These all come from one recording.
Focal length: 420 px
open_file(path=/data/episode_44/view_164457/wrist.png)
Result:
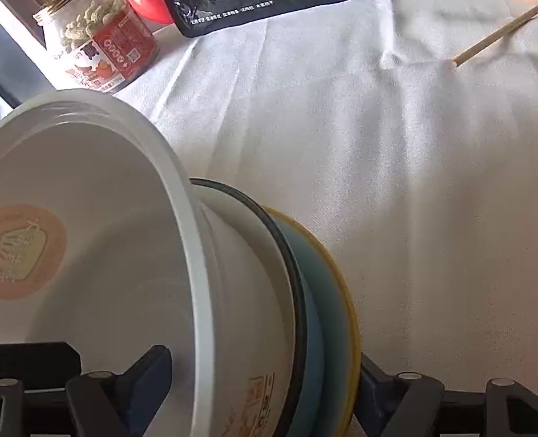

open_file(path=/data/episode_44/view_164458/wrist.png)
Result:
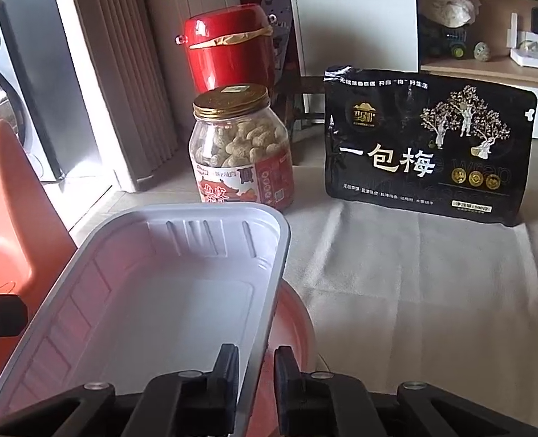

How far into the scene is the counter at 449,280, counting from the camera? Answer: 39.3 centimeters
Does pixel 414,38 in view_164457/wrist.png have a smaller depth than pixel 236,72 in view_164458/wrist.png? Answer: Yes
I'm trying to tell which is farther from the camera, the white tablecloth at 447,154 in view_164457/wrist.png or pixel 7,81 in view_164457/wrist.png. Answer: Pixel 7,81 in view_164457/wrist.png
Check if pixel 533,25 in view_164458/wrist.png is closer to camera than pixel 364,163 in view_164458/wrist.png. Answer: No
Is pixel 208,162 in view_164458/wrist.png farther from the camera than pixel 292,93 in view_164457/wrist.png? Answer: Yes
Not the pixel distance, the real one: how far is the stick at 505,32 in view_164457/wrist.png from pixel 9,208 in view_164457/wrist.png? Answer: 33.5 centimeters
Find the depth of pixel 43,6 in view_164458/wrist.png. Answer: 119.2 centimeters
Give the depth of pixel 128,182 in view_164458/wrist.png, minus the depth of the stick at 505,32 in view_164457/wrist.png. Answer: 117.9 centimeters
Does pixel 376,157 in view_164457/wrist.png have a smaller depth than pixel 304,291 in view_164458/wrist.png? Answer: Yes
